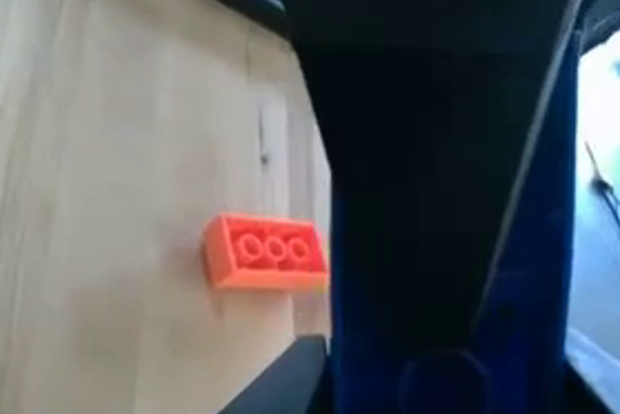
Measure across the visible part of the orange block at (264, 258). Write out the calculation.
True span ≈ 3.7 cm
Edge pixels: (264, 287), (266, 218)
Span in the image = √((266 − 264)² + (287 − 218)²) = 69 px
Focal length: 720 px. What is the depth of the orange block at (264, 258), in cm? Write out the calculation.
Depth = focal length × true span / span in the image = 720 × 3.7 / 69 = 38.6 cm
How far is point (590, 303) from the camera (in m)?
2.66
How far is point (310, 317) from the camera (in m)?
0.41
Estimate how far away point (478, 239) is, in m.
0.08
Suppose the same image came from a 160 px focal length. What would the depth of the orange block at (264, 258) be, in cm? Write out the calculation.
Depth = focal length × true span / span in the image = 160 × 3.7 / 69 = 8.6 cm
